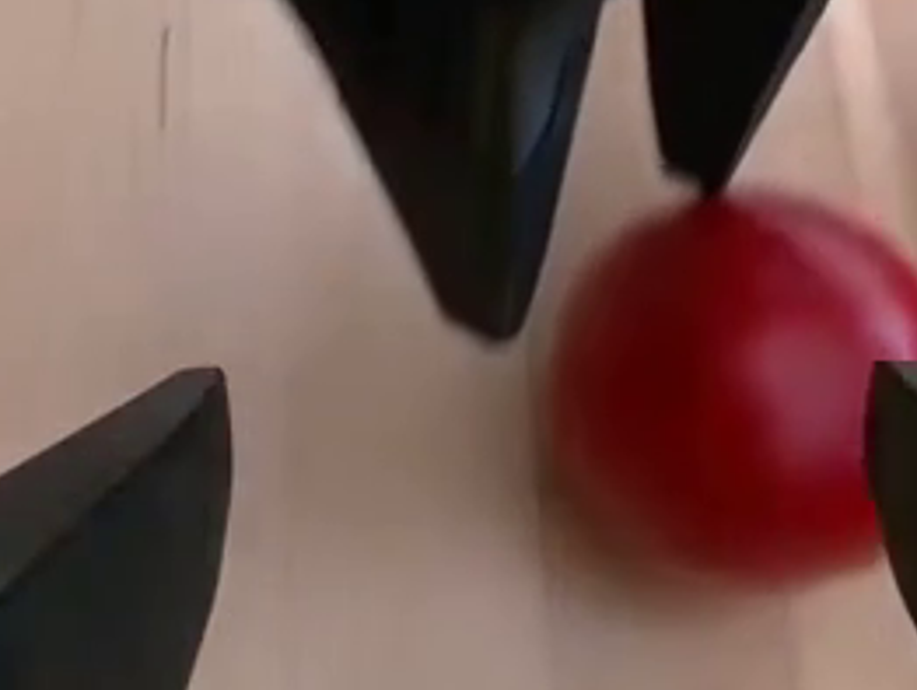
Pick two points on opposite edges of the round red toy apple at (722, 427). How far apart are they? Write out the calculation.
Actual size ≈ 6.3 cm
Edge pixels: (670, 555), (815, 206)
Size in the image = √((815 - 670)² + (555 - 206)²) = 378 px
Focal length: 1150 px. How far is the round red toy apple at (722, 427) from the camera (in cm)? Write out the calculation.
Depth = focal length × actual size / size in the image = 1150 × 6.3 / 378 = 19.2 cm
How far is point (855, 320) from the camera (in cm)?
18.2
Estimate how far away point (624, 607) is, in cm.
21.2
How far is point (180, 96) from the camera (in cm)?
24.1
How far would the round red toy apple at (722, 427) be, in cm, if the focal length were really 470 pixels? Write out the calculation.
Depth = focal length × actual size / size in the image = 470 × 6.3 / 378 = 7.8 cm
